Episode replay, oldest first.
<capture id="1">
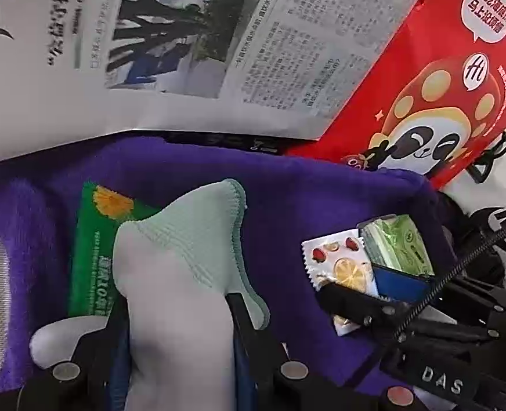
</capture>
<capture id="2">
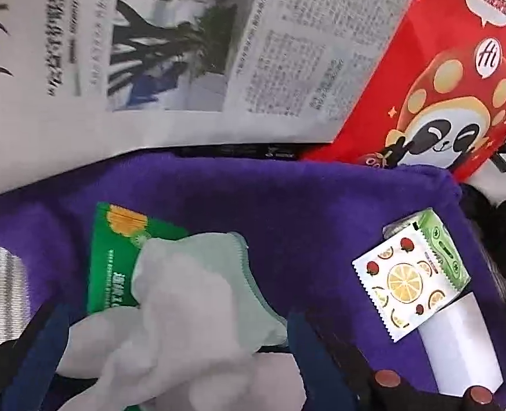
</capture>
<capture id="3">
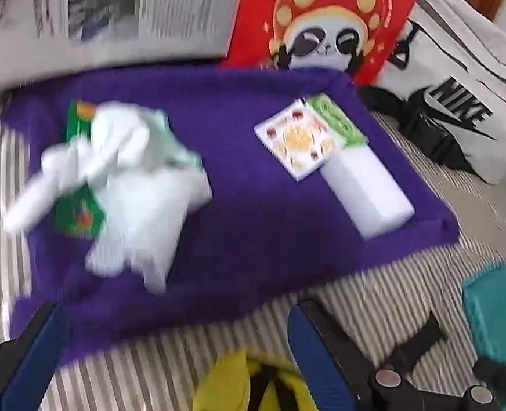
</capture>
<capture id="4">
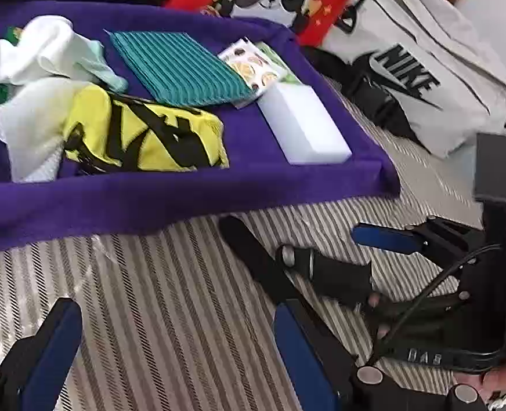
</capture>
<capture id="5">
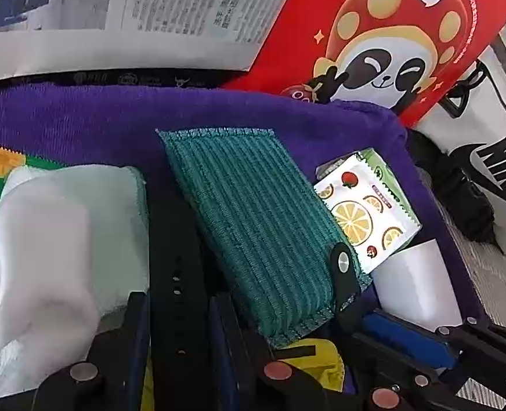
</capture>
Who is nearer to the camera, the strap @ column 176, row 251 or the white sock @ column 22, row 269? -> The white sock.
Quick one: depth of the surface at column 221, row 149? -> Approx. 187 mm.
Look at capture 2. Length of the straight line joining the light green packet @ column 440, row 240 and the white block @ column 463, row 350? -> Approx. 86 mm.
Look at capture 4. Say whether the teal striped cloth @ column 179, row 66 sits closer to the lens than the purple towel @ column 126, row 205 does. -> No.
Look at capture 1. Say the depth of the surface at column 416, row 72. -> Approx. 215 mm.
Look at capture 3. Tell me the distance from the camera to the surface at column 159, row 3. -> Approx. 256 mm.
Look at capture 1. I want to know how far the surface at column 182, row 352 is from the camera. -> Approx. 96 mm.
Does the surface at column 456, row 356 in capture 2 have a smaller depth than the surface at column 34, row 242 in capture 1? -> No.
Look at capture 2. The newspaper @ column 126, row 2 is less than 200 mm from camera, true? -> Yes.
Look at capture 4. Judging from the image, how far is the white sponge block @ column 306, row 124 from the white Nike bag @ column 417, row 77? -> Approx. 253 mm.
